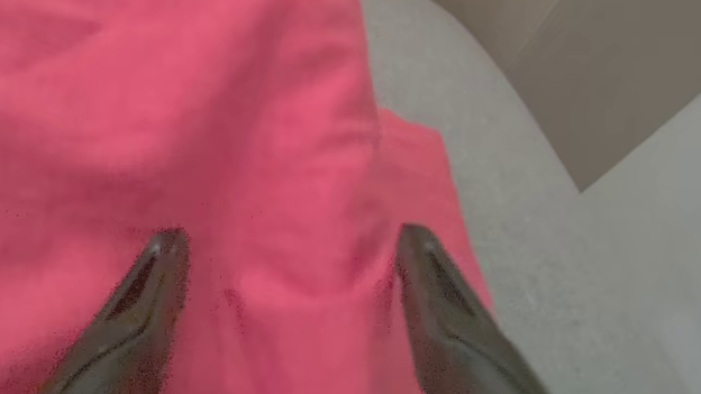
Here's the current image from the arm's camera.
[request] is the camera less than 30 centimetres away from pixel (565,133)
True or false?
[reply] false
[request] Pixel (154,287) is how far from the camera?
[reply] approximately 8.8 centimetres
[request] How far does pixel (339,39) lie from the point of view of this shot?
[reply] approximately 10.9 centimetres
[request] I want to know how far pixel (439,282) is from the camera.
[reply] approximately 9.6 centimetres
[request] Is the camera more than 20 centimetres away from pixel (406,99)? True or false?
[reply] true
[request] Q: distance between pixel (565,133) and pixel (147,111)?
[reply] approximately 46.4 centimetres
